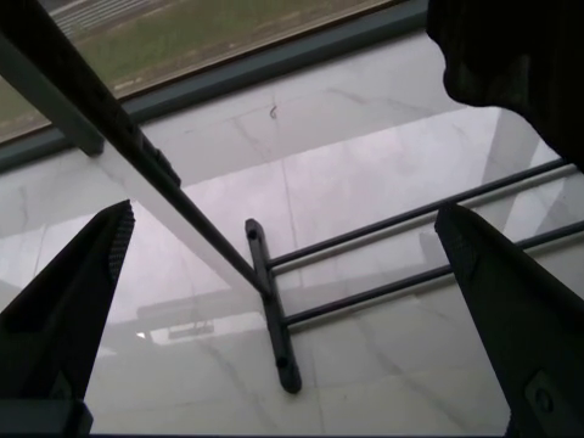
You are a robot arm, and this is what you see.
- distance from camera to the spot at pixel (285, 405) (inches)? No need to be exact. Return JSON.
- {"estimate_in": 31}
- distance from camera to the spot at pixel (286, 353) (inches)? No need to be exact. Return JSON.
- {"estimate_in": 31}
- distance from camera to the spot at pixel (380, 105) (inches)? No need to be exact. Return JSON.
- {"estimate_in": 43}
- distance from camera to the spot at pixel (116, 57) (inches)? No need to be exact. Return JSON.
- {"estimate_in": 45}
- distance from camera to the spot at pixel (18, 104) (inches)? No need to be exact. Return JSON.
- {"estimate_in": 47}
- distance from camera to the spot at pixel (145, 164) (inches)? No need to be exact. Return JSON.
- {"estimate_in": 13}
